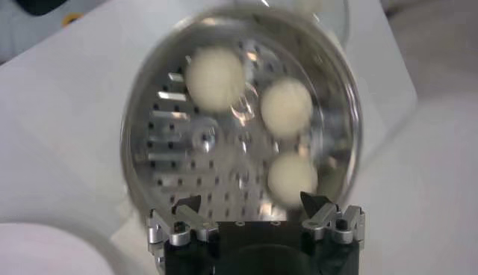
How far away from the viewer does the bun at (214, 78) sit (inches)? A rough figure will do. 11 in.
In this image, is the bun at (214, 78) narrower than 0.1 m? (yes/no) Yes.
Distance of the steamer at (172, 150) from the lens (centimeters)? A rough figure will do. 31 cm.
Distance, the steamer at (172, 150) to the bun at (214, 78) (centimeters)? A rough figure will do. 10 cm.
